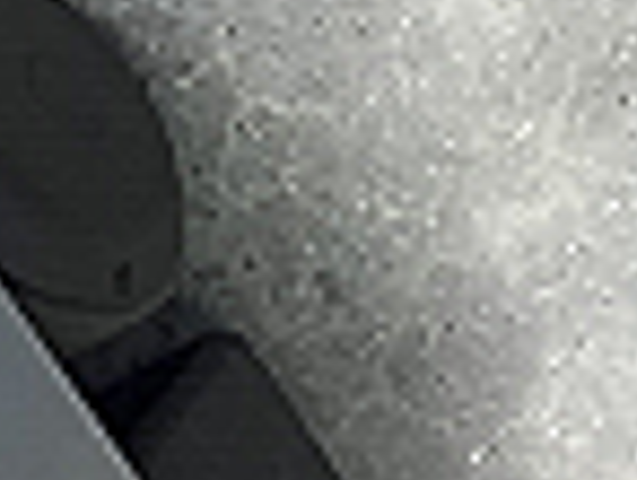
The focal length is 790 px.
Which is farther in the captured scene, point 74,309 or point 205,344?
point 205,344

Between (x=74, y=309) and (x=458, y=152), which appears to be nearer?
(x=74, y=309)

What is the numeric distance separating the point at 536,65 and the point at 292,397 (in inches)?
6.65

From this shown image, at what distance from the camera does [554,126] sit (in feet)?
0.896

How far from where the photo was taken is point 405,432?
0.329 meters

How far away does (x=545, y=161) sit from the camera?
278 millimetres

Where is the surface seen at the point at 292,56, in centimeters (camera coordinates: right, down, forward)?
(-1.0, -6.8, 29.1)

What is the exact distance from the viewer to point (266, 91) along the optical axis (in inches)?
11.77

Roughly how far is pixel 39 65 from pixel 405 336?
16.8 cm

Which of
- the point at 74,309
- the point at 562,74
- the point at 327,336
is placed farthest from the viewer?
the point at 327,336

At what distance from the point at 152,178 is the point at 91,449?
0.126m

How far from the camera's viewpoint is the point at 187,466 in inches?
9.21

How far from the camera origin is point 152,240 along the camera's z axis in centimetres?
26.0

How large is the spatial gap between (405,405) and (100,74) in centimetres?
17.6

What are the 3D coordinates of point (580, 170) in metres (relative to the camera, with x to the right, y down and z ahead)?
(0.091, -0.024, 0.276)

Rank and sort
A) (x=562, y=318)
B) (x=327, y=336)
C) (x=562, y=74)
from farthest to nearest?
(x=327, y=336) → (x=562, y=318) → (x=562, y=74)

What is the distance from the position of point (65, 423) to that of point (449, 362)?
0.606ft

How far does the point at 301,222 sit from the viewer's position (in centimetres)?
31.2

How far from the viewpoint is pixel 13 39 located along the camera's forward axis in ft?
0.792

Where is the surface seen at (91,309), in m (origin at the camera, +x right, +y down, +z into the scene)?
(-0.067, 0.021, 0.233)

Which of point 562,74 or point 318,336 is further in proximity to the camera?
point 318,336

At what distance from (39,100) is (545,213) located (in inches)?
6.91

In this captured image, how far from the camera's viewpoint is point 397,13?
0.276 m
